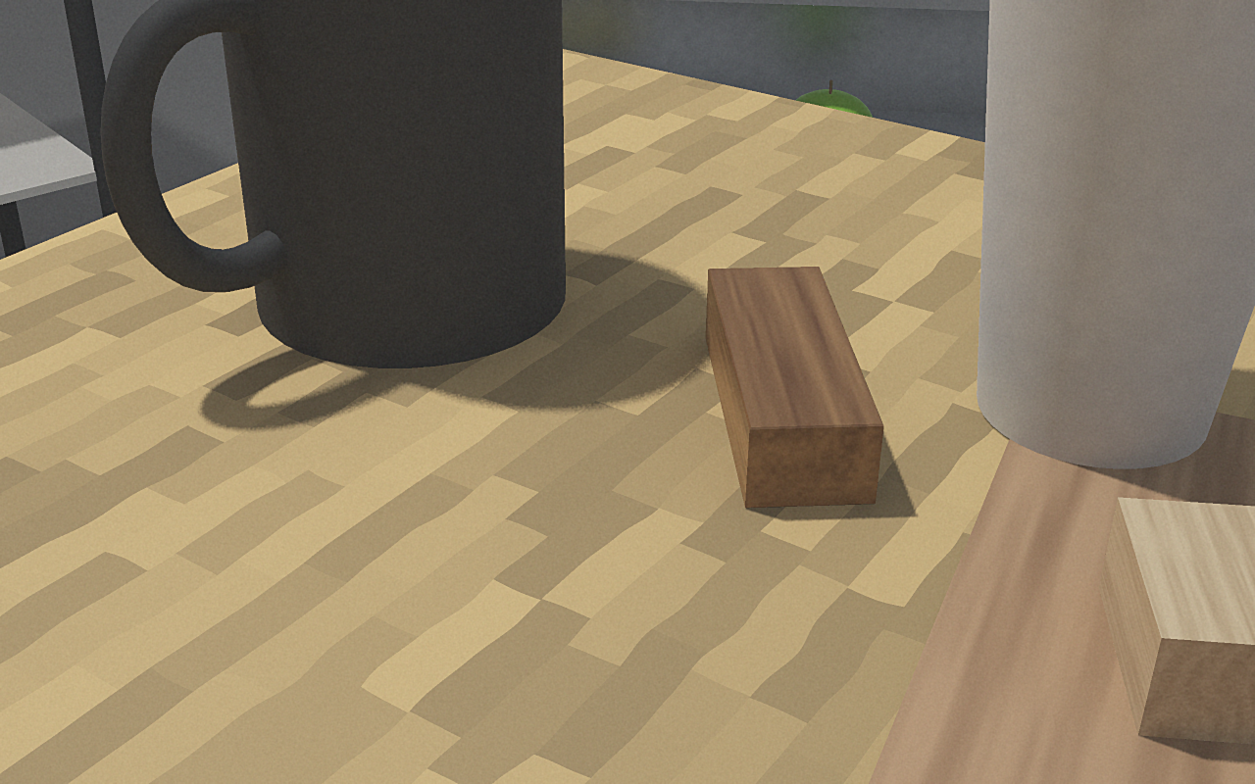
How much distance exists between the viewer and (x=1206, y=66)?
0.866ft

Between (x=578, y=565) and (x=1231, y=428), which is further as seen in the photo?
(x=1231, y=428)

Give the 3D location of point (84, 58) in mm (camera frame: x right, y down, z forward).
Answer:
(-436, -268, 1208)

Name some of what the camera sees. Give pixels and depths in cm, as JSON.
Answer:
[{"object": "mug", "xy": [367, 170], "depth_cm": 32.7}]

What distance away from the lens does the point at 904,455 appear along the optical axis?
32.1 cm

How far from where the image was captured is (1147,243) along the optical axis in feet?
0.935

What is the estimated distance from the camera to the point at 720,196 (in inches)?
17.43

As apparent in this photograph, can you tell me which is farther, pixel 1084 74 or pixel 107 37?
pixel 107 37

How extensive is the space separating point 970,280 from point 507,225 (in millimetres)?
128

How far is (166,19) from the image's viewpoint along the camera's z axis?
30.4 cm

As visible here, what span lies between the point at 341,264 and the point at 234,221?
9.8 cm

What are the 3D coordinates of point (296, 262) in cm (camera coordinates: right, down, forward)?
(-7.6, -3.0, 34.5)

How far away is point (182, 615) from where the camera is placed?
0.272 m

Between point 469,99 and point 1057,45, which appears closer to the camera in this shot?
point 1057,45

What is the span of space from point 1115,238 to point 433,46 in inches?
5.65

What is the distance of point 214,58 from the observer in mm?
2509

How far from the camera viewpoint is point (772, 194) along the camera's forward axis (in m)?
0.444

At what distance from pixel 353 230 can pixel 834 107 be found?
2.796 feet
